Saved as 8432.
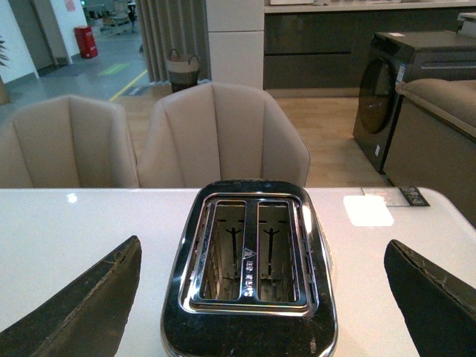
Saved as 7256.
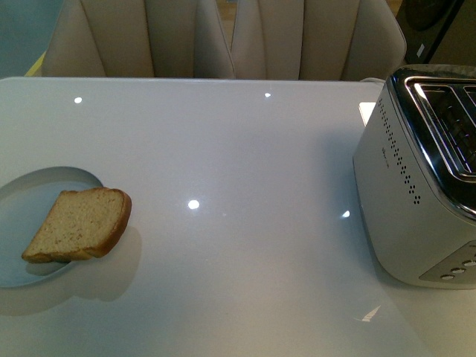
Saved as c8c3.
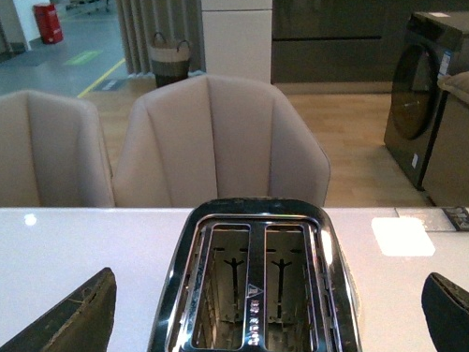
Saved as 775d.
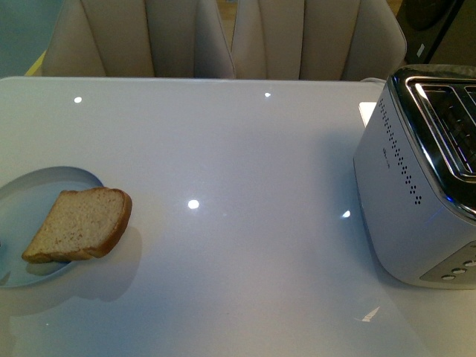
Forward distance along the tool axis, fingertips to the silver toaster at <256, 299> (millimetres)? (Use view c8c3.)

138 millimeters

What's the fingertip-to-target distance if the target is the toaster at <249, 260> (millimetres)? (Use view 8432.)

200 millimeters

